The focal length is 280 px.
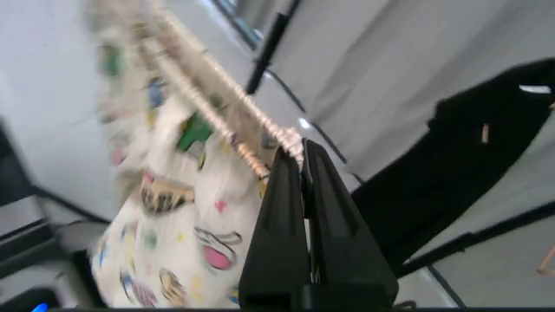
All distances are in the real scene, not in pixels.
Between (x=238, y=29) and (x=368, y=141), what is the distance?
1238 mm

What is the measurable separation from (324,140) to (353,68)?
1.436 ft

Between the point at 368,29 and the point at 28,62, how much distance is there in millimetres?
1531

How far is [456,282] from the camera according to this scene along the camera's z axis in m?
1.372

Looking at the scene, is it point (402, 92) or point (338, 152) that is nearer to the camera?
point (402, 92)

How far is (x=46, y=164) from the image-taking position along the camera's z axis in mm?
979

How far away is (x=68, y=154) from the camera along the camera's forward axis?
1.033 m

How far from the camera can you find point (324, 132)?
1.714 m

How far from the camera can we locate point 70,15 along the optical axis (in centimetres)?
144.6

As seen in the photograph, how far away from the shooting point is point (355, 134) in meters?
1.585

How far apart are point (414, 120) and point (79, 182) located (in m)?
1.426

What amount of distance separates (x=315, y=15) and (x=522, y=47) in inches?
37.44

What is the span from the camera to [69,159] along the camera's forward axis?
1023mm

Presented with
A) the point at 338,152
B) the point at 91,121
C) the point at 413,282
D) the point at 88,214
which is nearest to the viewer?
the point at 88,214

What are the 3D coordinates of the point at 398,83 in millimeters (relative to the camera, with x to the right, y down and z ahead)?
(592, -351, 1353)

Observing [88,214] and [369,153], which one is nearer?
[88,214]

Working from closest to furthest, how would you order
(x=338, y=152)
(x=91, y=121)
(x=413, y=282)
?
(x=91, y=121) → (x=413, y=282) → (x=338, y=152)

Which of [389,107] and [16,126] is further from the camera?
[389,107]

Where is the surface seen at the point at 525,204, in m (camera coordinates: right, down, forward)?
(0.961, 0.188, 1.066)

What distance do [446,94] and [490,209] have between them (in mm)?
518

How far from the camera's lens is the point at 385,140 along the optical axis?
143.7cm

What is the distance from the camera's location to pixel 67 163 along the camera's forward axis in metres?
1.012

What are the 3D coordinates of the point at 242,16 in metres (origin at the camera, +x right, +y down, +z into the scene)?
(-0.230, -0.965, 1.924)
